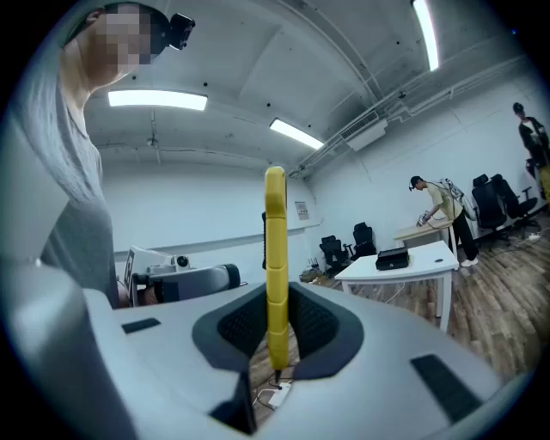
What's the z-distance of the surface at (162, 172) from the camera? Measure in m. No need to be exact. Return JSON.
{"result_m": 1.83}

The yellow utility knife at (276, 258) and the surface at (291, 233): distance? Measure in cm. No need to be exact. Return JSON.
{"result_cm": 314}

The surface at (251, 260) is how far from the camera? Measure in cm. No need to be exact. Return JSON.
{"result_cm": 241}

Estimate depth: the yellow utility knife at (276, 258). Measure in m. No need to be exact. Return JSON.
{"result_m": 0.09}

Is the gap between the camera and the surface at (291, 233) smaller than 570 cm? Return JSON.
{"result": true}

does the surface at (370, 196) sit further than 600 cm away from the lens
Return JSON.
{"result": false}

